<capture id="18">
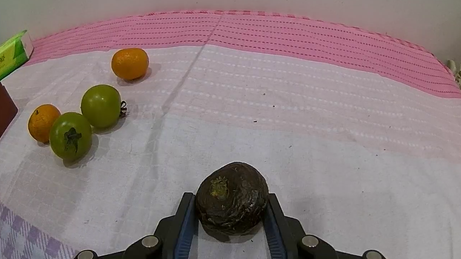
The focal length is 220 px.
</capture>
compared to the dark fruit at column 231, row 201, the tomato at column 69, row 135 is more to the left in this shot.
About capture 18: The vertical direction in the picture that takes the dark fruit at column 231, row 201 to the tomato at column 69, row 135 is up.
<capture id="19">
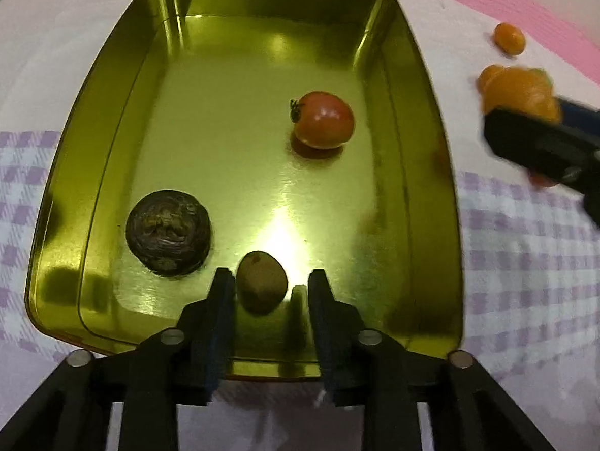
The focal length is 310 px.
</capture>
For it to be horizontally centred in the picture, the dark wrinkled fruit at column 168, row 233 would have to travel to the right.
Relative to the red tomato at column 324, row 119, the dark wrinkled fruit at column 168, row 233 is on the left in the image.
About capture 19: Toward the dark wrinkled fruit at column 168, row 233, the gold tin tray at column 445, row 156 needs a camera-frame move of 0.123 metres to the left, 0.034 metres down and 0.002 metres forward.
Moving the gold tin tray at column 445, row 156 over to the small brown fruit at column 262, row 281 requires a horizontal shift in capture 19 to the left.
